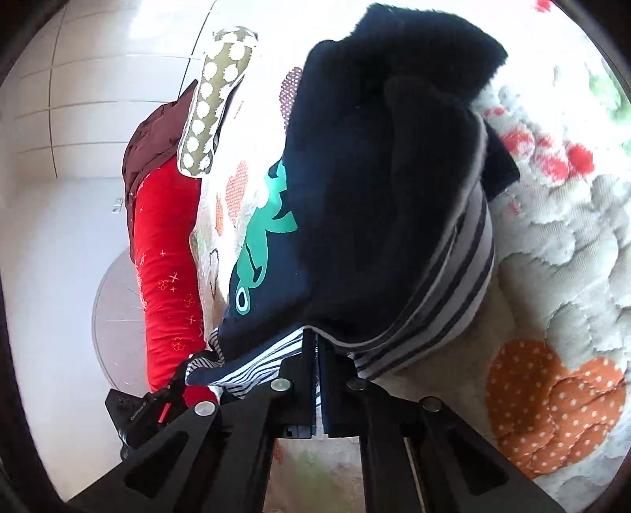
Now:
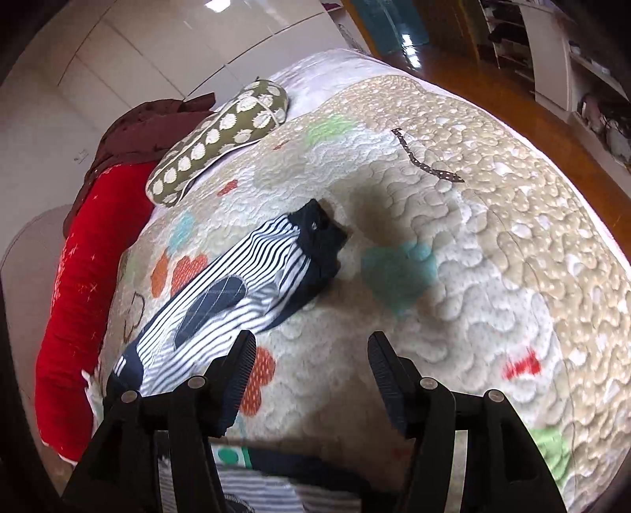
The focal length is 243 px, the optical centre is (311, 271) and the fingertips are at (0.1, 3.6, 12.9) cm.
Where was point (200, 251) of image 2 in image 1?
[238, 162]
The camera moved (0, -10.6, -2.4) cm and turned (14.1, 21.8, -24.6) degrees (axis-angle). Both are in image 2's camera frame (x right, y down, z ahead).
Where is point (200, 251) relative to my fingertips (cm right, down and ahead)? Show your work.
Same point in image 1: (238, 162)
Lens distortion: too large to triangulate
Estimated depth ≈ 31.6 cm
Right of the camera ≈ -15.6 cm
Down from the camera ≈ -2.8 cm
Offset = (right, down, depth) - fingertips = (-15.6, -2.8, 31.6) - (0.1, 3.6, 12.9) = (-15.7, -6.4, 18.7) cm
Between the fingers? no
